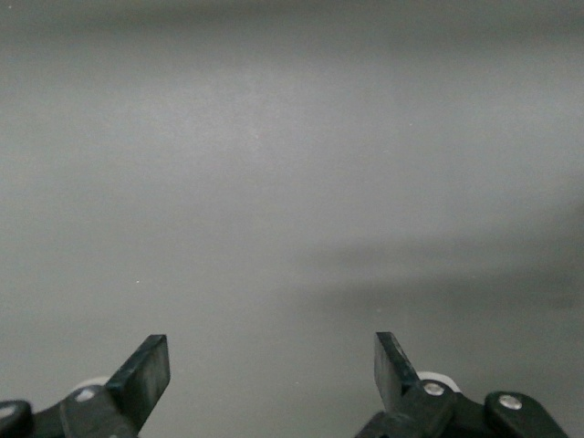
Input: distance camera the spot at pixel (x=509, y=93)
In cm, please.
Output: 51.0 centimeters.
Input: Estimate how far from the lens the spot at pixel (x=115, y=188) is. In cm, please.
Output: 55.1 centimeters.
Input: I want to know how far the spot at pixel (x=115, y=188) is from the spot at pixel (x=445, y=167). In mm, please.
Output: 509 millimeters.
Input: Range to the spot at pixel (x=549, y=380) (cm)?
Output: 57.1 centimeters.
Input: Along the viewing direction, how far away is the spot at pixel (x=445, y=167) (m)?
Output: 0.529 meters.
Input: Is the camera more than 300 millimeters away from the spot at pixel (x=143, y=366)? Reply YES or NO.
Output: NO.
